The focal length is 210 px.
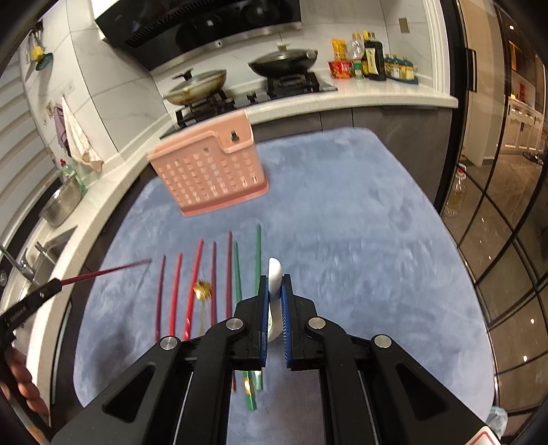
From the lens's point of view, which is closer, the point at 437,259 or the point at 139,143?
the point at 437,259

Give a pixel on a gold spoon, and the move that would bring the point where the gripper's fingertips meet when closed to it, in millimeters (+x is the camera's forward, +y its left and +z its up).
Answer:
(201, 289), offset (138, 100, -44)

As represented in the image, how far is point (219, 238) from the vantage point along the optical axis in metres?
0.34

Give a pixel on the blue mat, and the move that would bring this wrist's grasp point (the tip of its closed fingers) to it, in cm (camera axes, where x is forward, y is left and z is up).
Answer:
[359,239], offset (14.7, -11.4, 2.3)

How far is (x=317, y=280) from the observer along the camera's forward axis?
25.3cm

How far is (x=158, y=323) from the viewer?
0.843 ft

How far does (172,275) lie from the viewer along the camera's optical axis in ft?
1.02

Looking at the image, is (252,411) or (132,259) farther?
(132,259)

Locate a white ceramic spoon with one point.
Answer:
(275, 274)

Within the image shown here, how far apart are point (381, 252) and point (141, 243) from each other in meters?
0.45

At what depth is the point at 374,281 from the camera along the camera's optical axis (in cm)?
23.1

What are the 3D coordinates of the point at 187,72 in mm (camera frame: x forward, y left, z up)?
(705, 400, 715)

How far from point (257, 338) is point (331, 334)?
0.084 ft

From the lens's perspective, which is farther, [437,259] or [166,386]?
[437,259]

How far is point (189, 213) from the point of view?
403mm

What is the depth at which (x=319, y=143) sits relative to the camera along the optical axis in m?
0.48

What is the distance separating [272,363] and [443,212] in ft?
4.44

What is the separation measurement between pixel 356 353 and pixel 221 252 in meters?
0.28

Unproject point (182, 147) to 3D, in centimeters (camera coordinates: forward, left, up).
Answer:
(29.6, 14.8, 13.1)

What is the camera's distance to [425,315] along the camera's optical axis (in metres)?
0.18
